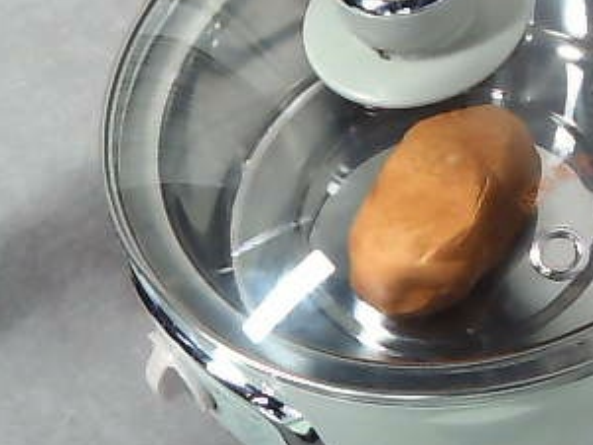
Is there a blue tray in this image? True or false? False.
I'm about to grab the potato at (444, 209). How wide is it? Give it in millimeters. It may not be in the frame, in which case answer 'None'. Edge to edge, the potato at (444, 209) spans 60 millimetres.
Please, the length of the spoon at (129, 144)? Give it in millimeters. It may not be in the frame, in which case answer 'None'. None
